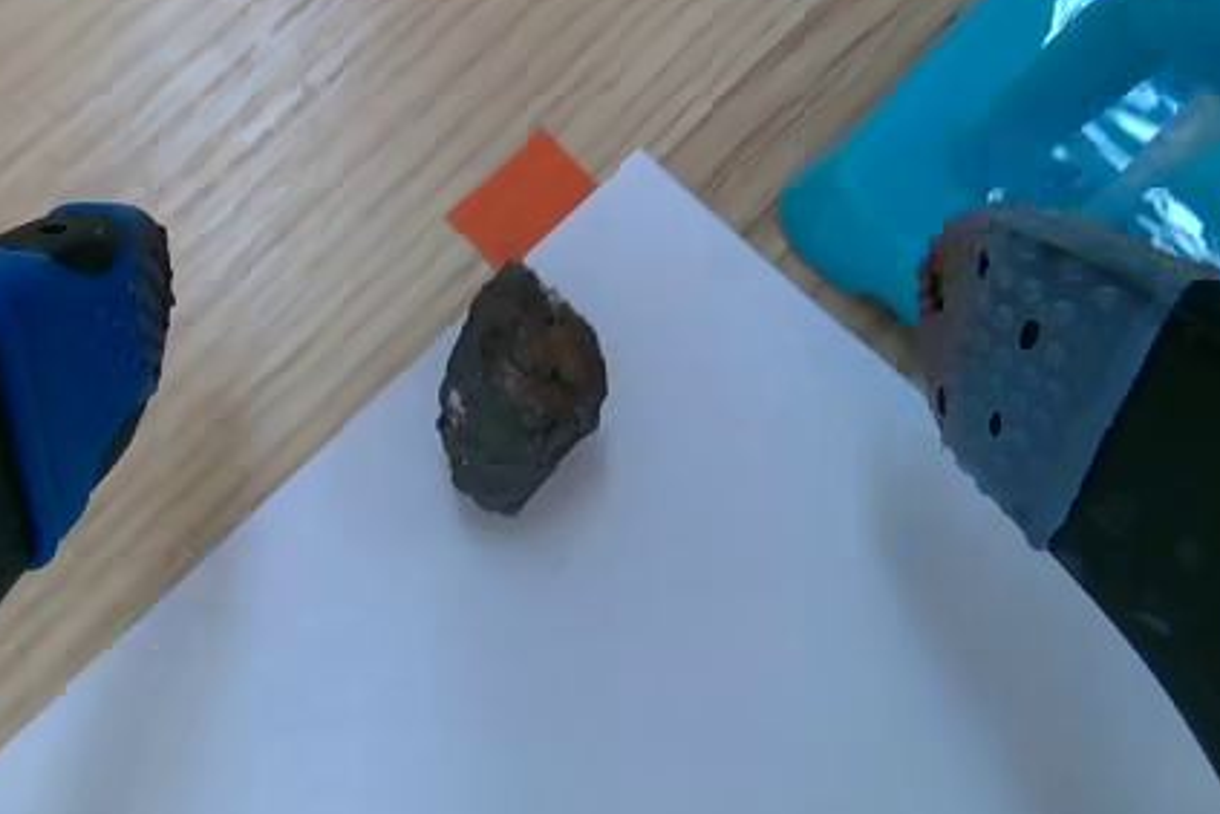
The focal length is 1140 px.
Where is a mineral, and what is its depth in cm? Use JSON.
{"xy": [520, 385], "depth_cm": 12.5}
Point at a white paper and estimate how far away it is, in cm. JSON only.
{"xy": [610, 757], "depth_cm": 13.1}
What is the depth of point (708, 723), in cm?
13.2
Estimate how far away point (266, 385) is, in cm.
14.4
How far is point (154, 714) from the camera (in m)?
0.130
